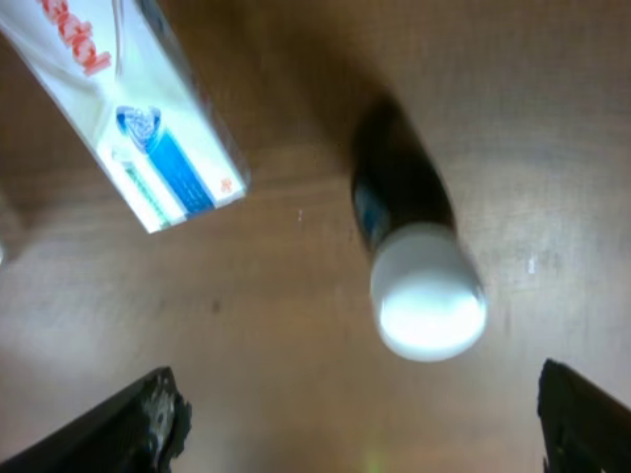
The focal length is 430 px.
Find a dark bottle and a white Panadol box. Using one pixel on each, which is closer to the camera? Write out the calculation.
Dark bottle: pixel (429, 300), depth ≈ 10.5 cm
White Panadol box: pixel (96, 45), depth ≈ 15.2 cm
Depths: 10.5 < 15.2
Closer: dark bottle
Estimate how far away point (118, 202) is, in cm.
21.5
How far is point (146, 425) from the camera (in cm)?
7.9
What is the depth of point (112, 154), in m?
0.173
